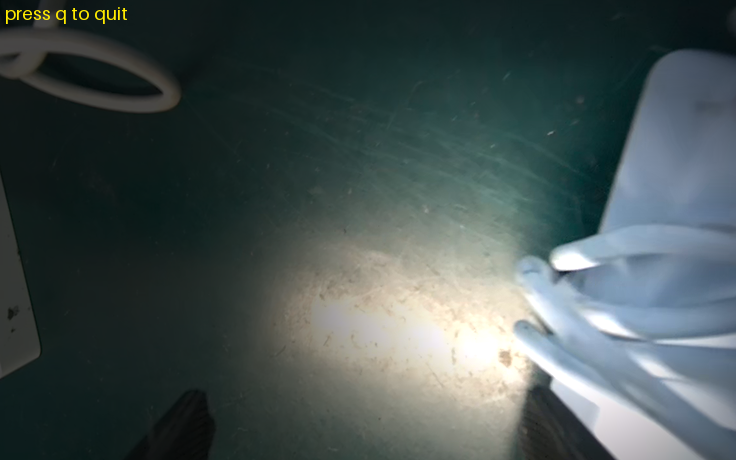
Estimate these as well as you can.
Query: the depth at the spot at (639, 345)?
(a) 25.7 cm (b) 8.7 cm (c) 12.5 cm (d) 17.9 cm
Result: c
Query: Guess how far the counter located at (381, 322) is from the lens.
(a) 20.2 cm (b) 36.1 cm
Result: a
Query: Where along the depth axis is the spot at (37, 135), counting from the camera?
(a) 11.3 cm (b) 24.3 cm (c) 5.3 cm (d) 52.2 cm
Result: b
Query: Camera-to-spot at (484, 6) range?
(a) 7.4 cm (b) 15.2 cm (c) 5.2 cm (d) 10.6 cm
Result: b
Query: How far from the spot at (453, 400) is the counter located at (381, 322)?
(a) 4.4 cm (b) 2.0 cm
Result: a
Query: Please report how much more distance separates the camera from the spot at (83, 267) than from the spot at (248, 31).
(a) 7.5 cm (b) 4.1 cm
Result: a
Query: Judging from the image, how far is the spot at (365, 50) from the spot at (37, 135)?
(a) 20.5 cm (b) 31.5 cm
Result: a
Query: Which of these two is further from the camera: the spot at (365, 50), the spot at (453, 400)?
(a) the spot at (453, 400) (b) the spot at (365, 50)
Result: a
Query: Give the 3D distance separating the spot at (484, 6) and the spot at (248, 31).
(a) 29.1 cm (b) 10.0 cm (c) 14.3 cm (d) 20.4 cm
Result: b
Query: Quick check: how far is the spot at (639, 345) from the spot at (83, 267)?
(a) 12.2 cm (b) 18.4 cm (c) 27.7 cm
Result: c
